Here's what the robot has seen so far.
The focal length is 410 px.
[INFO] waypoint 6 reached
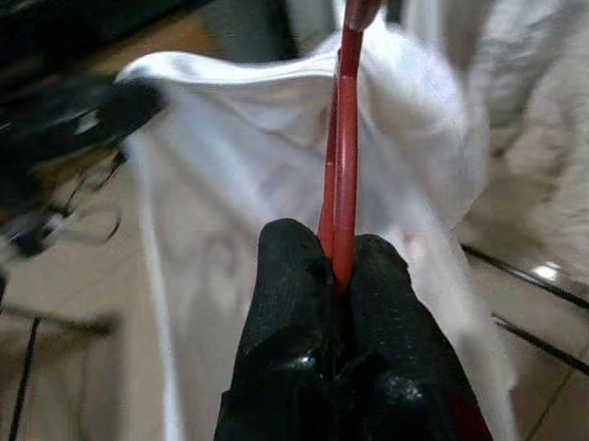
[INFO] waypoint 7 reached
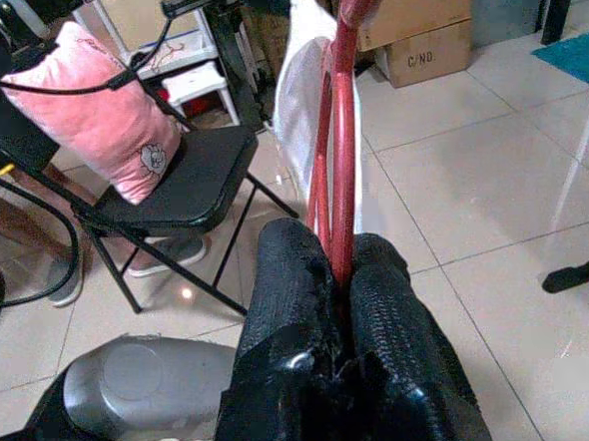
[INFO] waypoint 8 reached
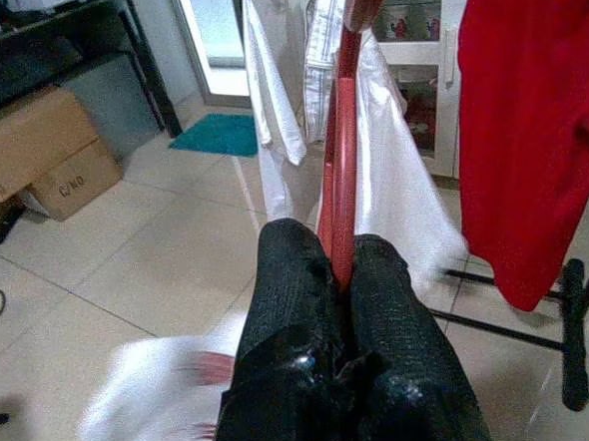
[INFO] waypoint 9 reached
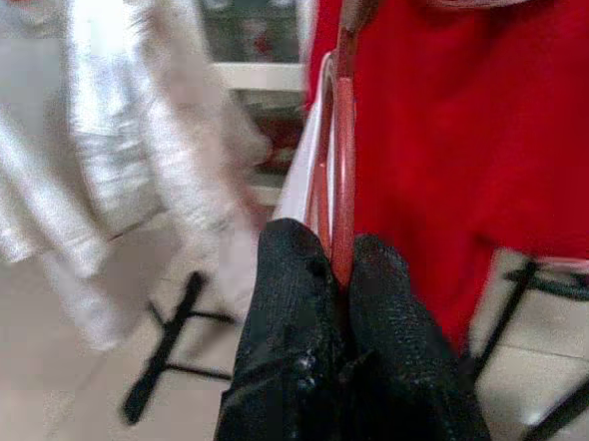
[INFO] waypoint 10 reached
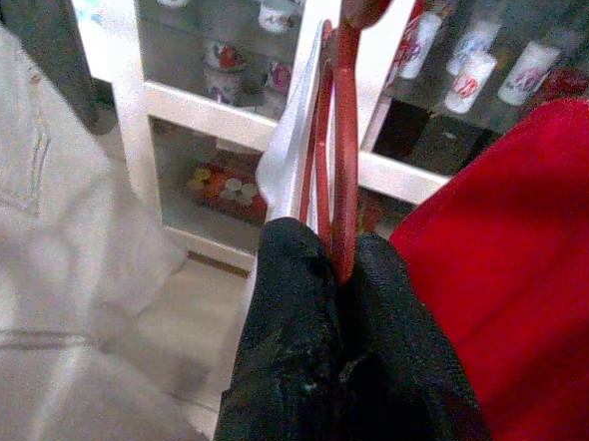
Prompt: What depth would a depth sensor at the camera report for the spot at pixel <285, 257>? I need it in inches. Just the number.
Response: 2.9

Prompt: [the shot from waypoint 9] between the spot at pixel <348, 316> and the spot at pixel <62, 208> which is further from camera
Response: spot at pixel <62, 208>

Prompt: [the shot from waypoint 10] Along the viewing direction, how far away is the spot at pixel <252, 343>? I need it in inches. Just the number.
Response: 2.4

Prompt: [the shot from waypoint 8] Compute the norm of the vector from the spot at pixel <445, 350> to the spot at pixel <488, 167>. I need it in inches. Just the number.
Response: 28.0

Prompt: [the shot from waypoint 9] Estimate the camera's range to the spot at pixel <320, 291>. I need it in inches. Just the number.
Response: 2.6

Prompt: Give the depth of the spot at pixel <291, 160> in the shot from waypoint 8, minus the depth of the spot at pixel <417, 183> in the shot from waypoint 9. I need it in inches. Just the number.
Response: 10.6

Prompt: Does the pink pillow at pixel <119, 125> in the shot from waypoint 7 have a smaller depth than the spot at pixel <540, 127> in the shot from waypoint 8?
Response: no

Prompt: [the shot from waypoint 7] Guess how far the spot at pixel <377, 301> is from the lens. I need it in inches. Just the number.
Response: 2.6

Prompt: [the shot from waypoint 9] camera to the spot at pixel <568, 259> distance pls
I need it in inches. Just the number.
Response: 11.8

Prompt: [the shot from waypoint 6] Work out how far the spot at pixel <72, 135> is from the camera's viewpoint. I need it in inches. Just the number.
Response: 6.5

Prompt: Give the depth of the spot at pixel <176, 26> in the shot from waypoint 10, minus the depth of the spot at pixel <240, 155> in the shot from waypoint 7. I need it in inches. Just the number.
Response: -14.6

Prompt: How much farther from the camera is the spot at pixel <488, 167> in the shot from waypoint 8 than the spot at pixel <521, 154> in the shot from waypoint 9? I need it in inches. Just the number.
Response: 15.5

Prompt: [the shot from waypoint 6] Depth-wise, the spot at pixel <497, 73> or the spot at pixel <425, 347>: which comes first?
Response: spot at pixel <425, 347>

